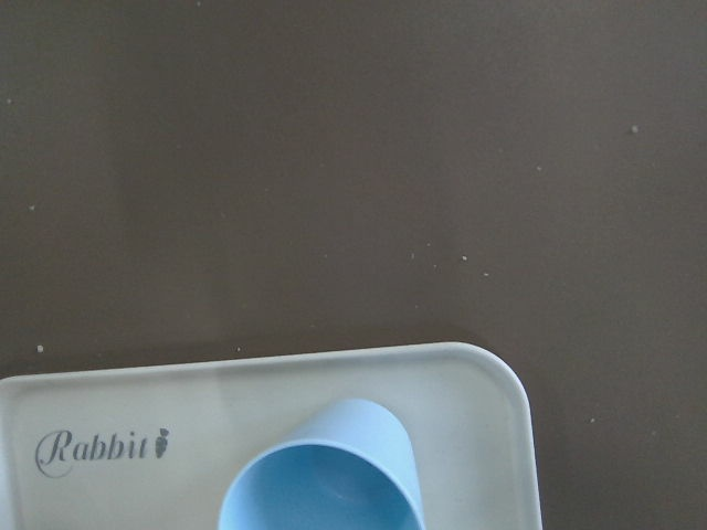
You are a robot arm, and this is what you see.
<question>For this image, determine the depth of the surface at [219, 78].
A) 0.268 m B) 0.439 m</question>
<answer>A</answer>
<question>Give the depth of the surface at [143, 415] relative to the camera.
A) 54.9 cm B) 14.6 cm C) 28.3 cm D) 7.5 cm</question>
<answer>C</answer>
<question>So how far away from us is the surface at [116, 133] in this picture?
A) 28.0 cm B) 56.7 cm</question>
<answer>A</answer>
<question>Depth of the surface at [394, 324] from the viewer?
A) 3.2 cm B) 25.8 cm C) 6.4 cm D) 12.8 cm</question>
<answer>B</answer>
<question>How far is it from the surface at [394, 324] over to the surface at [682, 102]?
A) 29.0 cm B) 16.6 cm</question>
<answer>B</answer>
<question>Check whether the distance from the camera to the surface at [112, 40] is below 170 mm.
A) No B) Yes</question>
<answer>A</answer>
